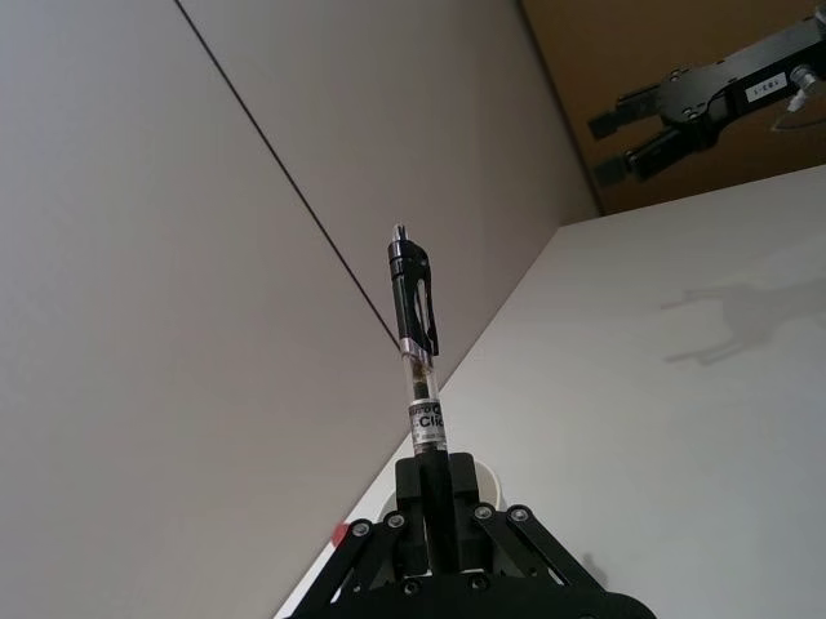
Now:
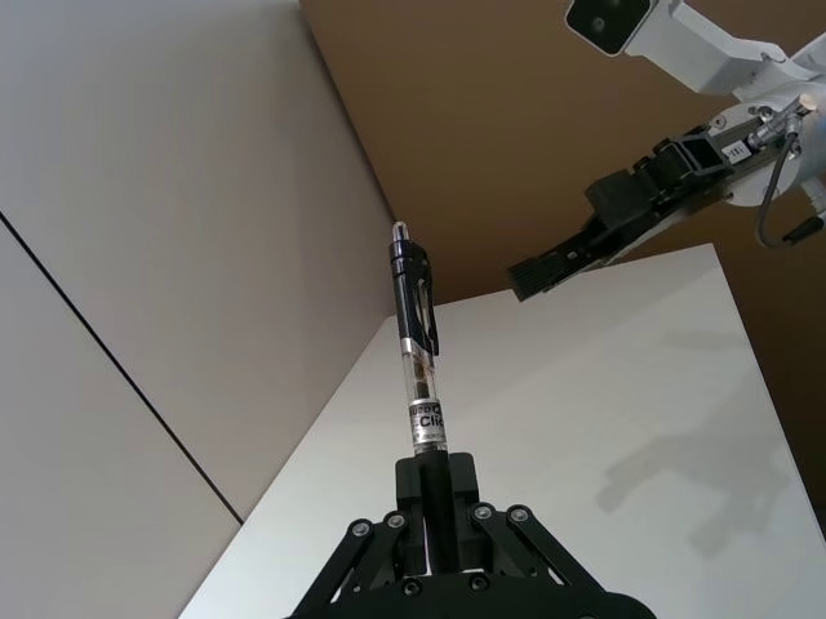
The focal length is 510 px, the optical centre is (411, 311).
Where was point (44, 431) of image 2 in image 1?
[283, 303]
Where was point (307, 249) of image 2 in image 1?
[486, 164]
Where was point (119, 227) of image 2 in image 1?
[333, 137]
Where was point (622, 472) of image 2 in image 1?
[825, 385]
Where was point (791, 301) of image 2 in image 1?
out of view
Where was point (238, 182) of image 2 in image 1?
[427, 97]
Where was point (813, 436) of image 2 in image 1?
out of view
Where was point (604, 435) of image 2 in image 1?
[804, 349]
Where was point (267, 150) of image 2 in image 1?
[453, 66]
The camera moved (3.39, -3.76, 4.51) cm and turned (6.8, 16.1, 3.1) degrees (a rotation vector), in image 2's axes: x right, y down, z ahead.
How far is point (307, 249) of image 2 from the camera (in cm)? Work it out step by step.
Match in image 1: (486, 164)
Lens distortion: small
With the camera's turn undone = (486, 164) rotated by (-6.8, -16.1, -3.1) degrees = (335, 228)
Parallax in x = 335 − 307 = 28 px
Pixels from centre = 335 − 411 = -76 px
Depth = (focal length × move right − pixels from centre × move ahead) ÷ parallax = (510 × 3.39 − (-76) × 4.51) ÷ 28 = (1728.9 − (-342.76)) ÷ 28 = 2071.66 ÷ 28 = 74.0 cm
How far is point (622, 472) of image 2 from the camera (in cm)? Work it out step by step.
Match in image 1: (825, 385)
Lens distortion: small
With the camera's turn undone = (825, 385) rotated by (-6.8, -16.1, -3.1) degrees = (637, 415)
Parallax in y = 415 − 472 = -57 px
Pixels from centre = 415 − 311 = 104 px
Depth = (focal length × move down − pixels from centre × move ahead) ÷ parallax = (510 × (-3.76) − 104 × 4.51) ÷ (-57) = (-1917.6 − 469.04) ÷ (-57) = -2386.64 ÷ (-57) = 41.9 cm
